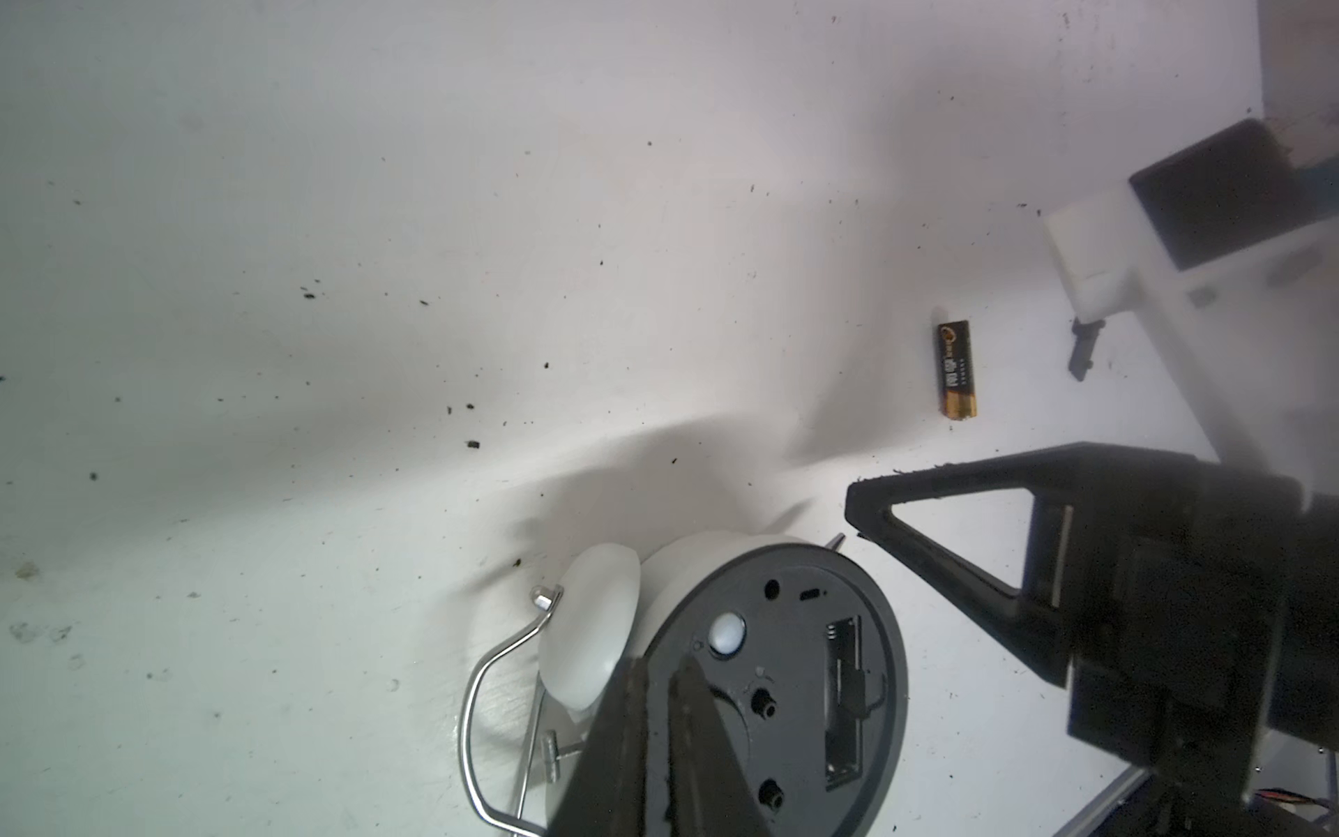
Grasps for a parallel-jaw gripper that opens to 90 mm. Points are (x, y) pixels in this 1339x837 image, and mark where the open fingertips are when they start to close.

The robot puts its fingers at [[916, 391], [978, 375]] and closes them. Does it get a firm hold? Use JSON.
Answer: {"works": true}

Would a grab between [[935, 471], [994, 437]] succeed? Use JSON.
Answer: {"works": false, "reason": "misses"}

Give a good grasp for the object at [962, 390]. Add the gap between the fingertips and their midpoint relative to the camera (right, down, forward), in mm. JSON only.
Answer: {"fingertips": [[935, 291], [957, 451]], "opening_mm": 84, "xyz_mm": [157, -21, 257]}

